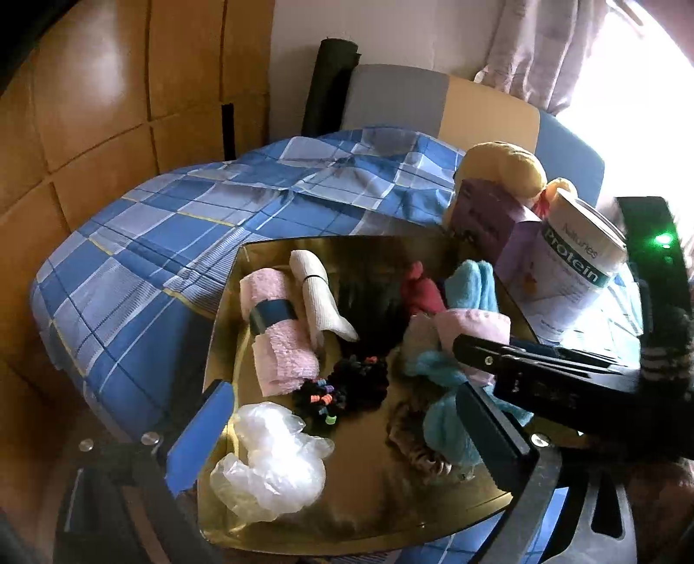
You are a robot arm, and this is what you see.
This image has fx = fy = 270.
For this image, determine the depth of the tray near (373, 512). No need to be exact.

145mm

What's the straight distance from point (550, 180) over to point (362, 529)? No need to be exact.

1145mm

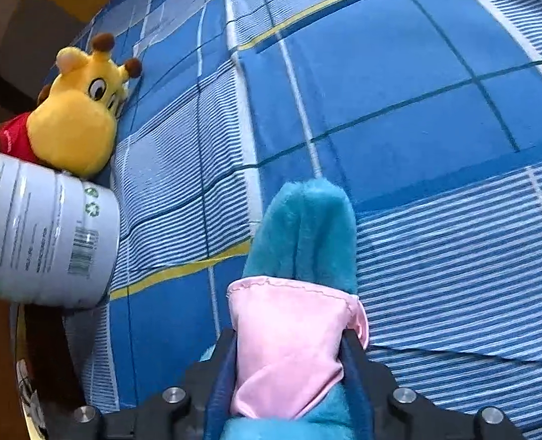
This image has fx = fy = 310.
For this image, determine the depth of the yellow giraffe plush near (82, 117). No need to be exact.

234mm

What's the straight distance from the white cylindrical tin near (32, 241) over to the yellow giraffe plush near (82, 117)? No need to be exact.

123mm

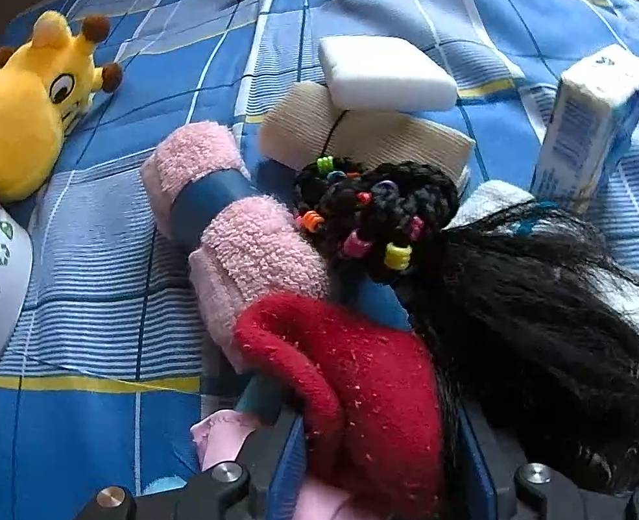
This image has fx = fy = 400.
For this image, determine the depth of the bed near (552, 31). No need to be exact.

232mm

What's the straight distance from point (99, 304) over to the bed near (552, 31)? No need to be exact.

354mm

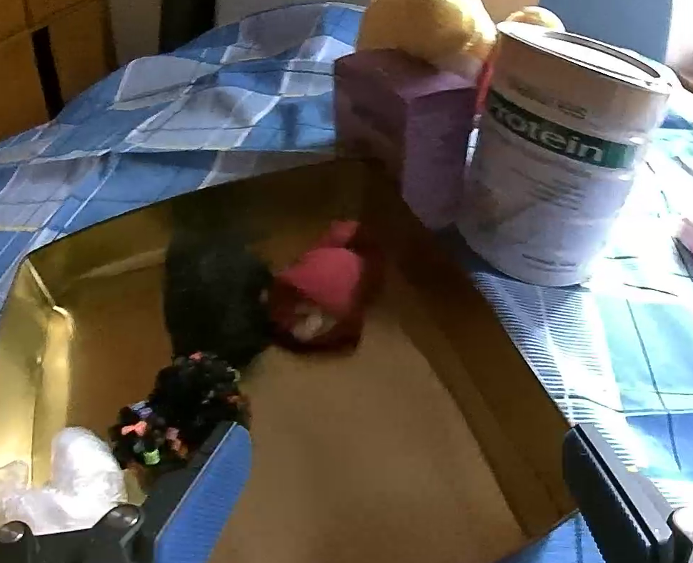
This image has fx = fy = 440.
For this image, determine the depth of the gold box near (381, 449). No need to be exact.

210mm

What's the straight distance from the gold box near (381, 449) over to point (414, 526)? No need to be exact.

44mm

